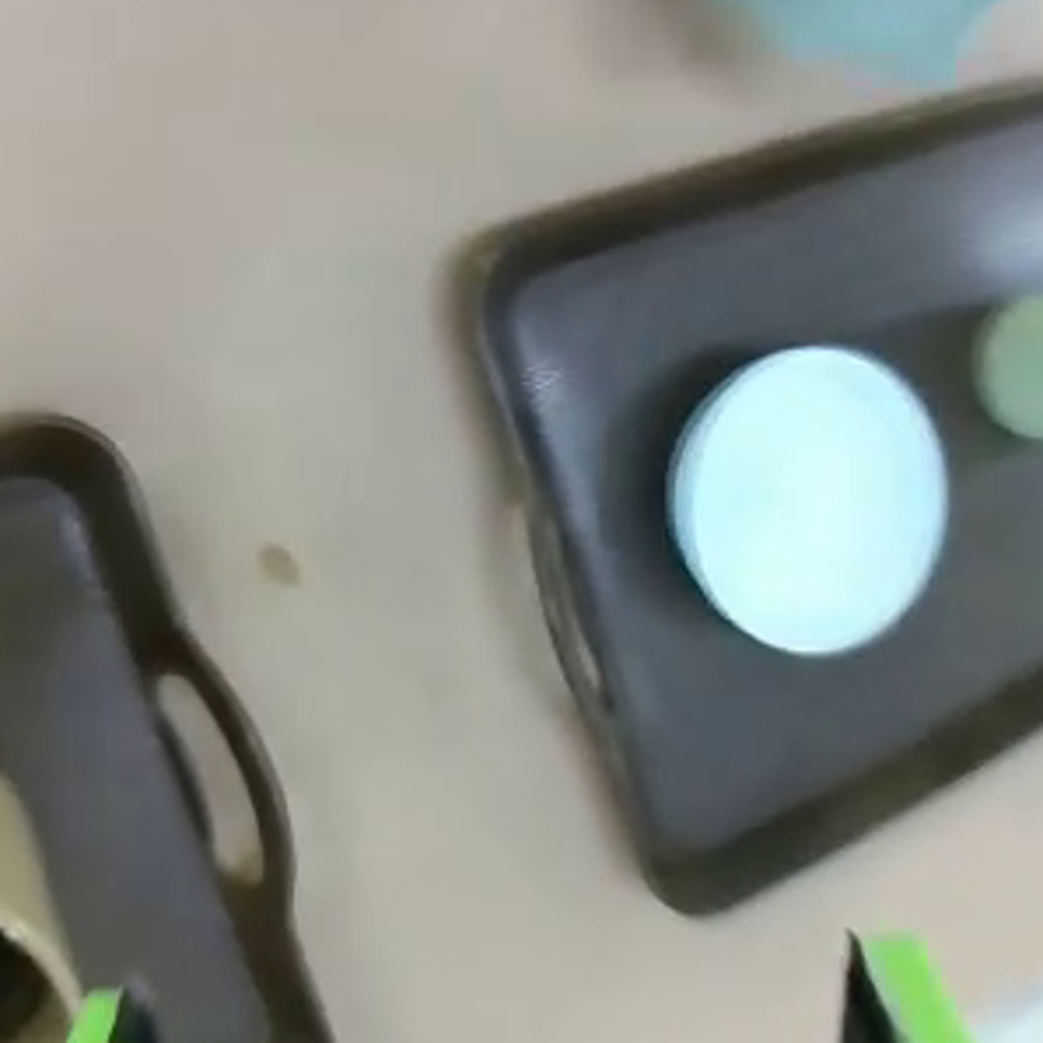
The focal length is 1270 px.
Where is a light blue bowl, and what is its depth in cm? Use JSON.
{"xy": [806, 470], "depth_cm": 46.9}
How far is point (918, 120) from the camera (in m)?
0.509
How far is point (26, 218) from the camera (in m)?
0.416
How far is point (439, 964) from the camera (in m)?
0.517
